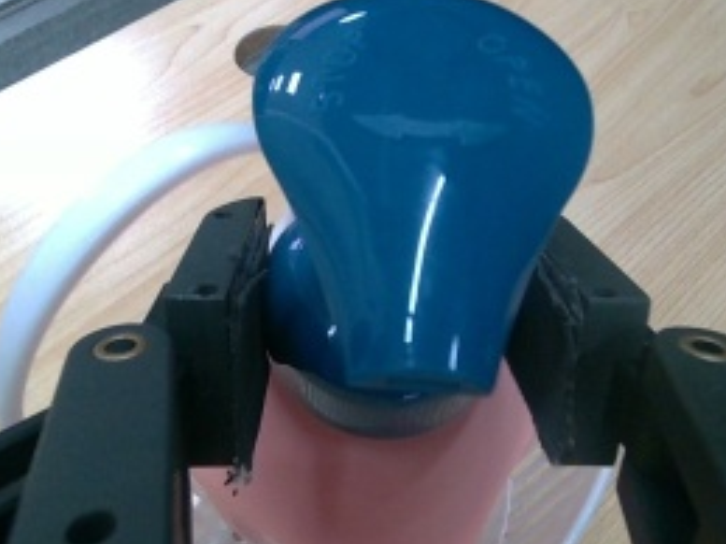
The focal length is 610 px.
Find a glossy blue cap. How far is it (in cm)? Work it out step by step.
Location: (427, 116)
Edge pixels: (287, 192), (570, 192)
Size in the image = 570 - 287 = 283 px
Physical size ≈ 3.6 cm
Depth = focal length * physical size / size in the image = 610 * 3.6 / 283 = 7.8 cm
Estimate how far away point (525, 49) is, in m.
0.079
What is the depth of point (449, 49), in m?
0.078
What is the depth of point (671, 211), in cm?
27.8
